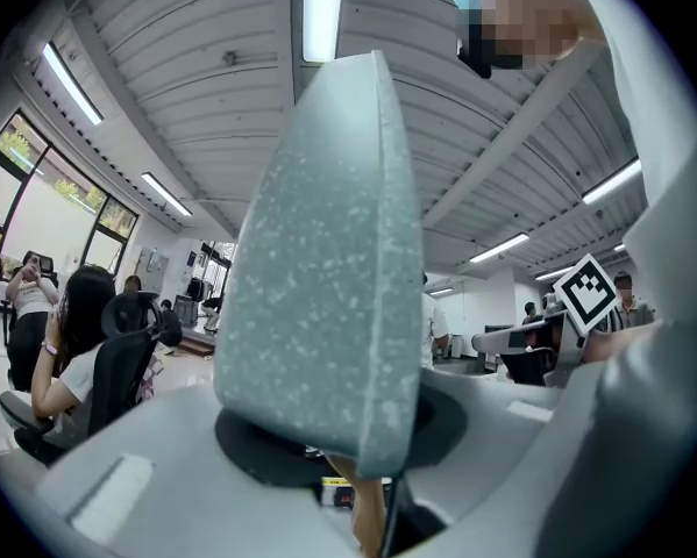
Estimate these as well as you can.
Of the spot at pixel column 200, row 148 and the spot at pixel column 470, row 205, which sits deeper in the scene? Looks like the spot at pixel column 470, row 205.
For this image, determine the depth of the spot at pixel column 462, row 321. It's roughly 5.1 m from the lens.
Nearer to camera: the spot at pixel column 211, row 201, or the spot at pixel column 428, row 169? That would be the spot at pixel column 428, row 169.
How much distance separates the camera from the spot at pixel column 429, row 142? Maybe 1.5 m.
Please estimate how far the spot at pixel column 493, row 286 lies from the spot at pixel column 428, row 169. Approximately 4.3 m.
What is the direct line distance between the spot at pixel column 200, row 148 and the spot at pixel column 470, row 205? 3.9 m
